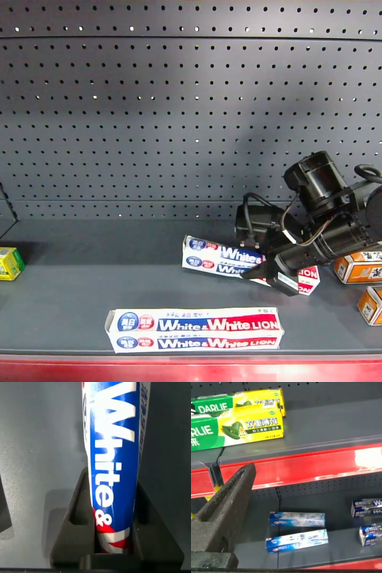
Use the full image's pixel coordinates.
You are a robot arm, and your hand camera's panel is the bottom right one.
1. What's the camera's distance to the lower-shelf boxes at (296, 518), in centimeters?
Maybe 59.5 cm.
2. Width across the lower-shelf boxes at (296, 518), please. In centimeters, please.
Close to 4.7 cm.
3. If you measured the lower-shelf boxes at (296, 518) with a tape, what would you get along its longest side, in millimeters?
193 mm or so.
